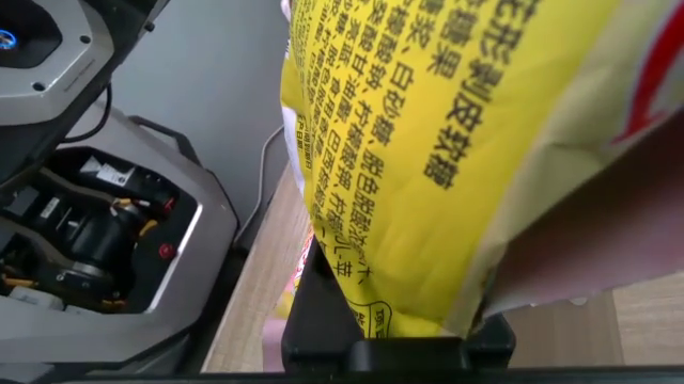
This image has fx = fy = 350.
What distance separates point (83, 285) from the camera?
824 millimetres
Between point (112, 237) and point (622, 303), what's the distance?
1008 millimetres
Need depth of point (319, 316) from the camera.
76 millimetres
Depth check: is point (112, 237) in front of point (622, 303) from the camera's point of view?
no
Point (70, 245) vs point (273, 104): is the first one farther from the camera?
no
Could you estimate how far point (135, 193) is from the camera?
922 millimetres
